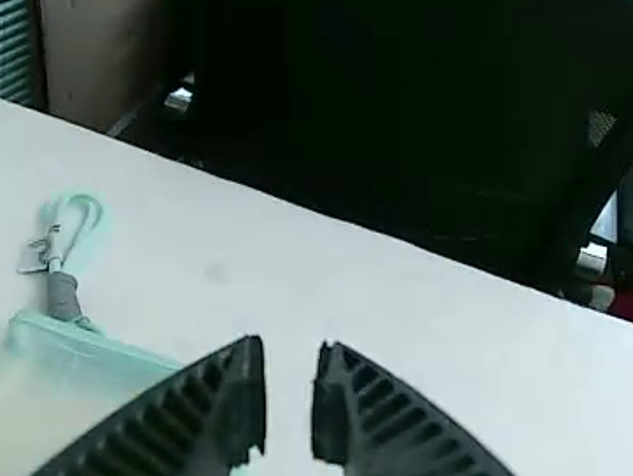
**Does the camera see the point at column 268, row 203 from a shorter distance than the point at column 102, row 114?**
yes

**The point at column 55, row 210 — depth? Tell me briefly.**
From the lens, the point at column 55, row 210 is about 0.492 m away.

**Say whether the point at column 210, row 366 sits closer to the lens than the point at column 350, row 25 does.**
yes

